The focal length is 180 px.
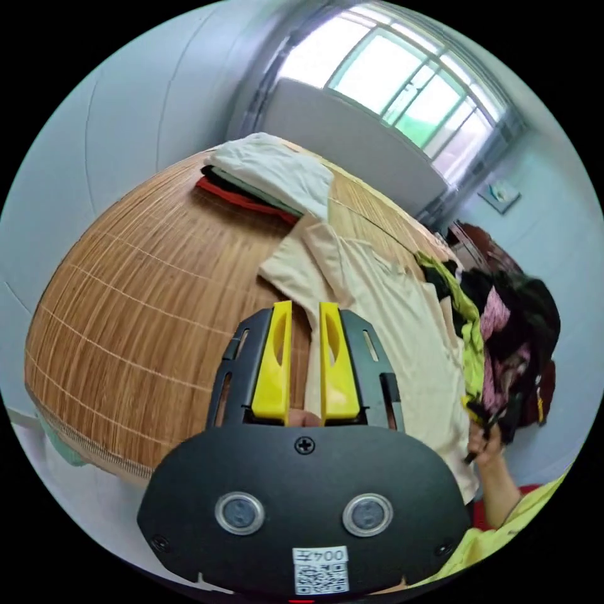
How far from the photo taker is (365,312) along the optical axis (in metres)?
0.388

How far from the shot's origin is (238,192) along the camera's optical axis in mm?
363

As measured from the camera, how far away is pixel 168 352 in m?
0.182

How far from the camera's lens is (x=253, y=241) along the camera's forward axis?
13.83 inches

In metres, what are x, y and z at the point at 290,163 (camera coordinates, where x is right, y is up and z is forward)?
(-0.040, 0.459, 0.457)

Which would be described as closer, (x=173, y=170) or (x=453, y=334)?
(x=173, y=170)

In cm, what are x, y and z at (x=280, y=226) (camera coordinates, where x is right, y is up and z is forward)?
(-5.9, 20.4, 41.7)

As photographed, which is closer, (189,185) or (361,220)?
(189,185)

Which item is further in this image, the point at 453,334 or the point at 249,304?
the point at 453,334

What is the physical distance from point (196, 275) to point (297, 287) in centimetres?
17.6

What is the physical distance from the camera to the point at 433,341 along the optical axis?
0.484 m

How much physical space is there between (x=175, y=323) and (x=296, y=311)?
19.5cm

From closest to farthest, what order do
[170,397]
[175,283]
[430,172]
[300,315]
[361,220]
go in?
1. [170,397]
2. [175,283]
3. [300,315]
4. [361,220]
5. [430,172]

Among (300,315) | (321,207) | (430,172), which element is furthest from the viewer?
(430,172)

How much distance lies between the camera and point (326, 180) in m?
0.545

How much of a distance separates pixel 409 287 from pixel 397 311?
0.186 meters

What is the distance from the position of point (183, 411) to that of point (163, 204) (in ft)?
1.230

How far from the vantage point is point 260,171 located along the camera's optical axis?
0.351 metres

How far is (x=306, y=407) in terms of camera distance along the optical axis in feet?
0.754

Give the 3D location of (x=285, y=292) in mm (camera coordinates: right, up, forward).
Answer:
(-32, 27, 310)

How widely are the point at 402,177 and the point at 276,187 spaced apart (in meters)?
2.318

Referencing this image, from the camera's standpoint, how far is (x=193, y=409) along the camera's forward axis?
16.8 centimetres

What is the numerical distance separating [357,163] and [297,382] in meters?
2.398
